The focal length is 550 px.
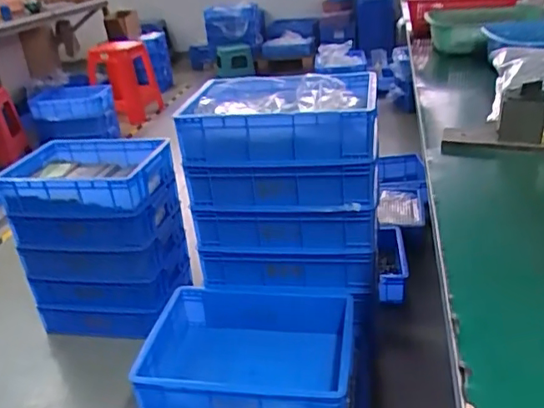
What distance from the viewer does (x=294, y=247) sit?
47.04 inches

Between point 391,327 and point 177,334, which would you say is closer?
point 177,334

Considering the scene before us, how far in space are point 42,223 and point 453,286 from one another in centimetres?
127.8

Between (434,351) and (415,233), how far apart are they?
437 mm

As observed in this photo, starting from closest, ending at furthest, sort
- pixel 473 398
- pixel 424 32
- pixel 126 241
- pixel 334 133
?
1. pixel 473 398
2. pixel 334 133
3. pixel 424 32
4. pixel 126 241

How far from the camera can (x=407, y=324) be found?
151.1cm

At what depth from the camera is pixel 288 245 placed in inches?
47.16

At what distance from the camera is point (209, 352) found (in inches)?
50.34

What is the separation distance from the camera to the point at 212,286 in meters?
1.270

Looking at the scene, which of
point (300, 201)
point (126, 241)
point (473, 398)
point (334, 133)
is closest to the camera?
point (473, 398)

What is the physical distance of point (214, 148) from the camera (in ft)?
3.698

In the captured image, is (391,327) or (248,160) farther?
(391,327)

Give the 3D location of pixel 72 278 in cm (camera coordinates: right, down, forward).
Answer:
(-56.7, 21.1, 156.2)

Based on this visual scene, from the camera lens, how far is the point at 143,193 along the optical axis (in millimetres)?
1442

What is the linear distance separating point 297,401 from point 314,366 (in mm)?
273

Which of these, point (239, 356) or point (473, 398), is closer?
point (473, 398)

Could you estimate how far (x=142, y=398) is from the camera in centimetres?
103.9

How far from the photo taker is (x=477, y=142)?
73.6 cm

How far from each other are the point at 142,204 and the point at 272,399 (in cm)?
66.5

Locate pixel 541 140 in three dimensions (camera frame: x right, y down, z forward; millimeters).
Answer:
(341, -80, 700)

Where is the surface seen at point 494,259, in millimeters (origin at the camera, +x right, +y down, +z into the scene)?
(217, 54, 538)

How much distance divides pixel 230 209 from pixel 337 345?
38.3 cm

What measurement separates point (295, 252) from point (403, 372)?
1.483 ft
